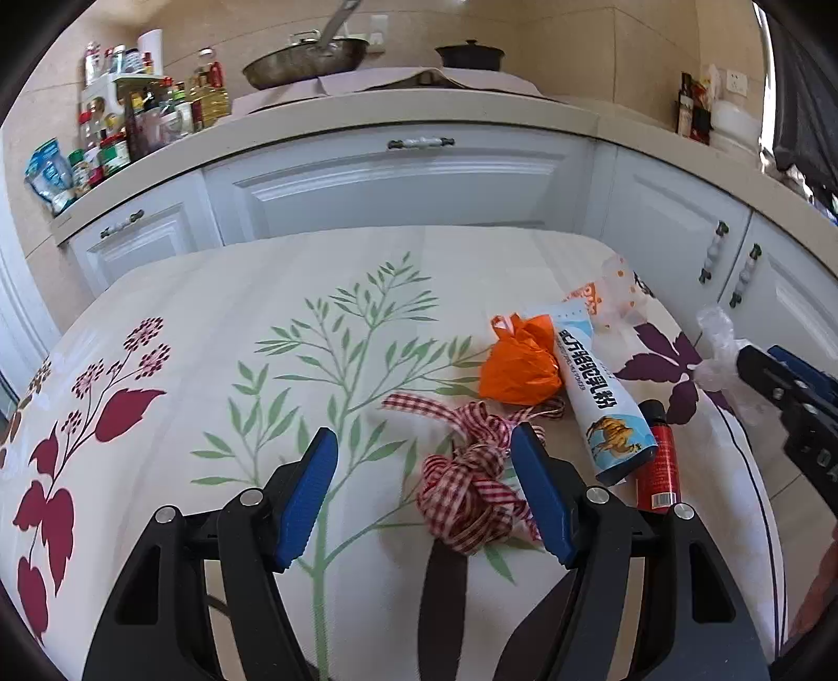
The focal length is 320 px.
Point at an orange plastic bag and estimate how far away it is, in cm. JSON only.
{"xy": [519, 367], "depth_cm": 14.7}
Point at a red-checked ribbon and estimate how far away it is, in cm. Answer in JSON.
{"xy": [472, 487], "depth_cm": 10.9}
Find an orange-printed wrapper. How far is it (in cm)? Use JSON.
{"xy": [613, 294], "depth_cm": 20.0}
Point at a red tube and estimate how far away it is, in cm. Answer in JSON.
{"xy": [661, 461], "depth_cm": 11.4}
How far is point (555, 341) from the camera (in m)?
0.171
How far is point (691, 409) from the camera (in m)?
0.154
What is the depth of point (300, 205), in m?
0.500
